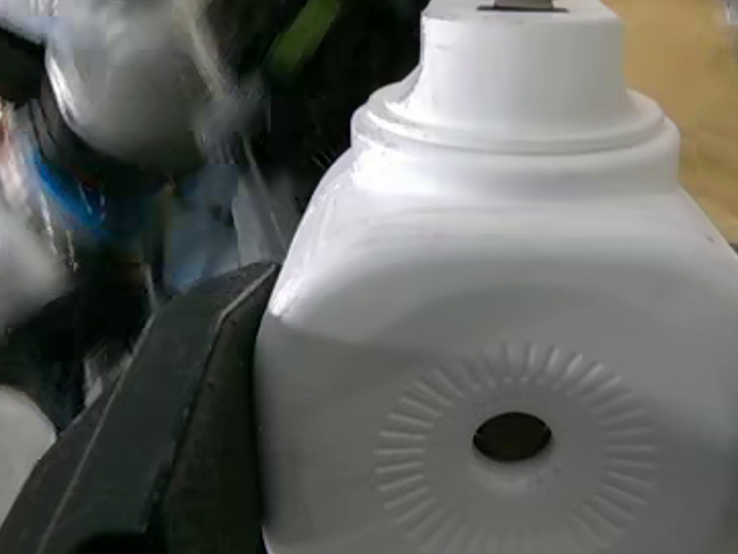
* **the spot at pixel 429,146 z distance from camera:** 7.9 centimetres.
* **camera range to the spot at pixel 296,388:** 8.1 centimetres.
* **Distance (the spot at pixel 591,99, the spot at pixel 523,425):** 3.5 centimetres.
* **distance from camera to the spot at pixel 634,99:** 8.3 centimetres.
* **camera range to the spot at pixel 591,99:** 7.6 centimetres.
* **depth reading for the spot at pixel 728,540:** 8.5 centimetres.
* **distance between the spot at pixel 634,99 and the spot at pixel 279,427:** 5.1 centimetres.
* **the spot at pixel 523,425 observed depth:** 8.6 centimetres.
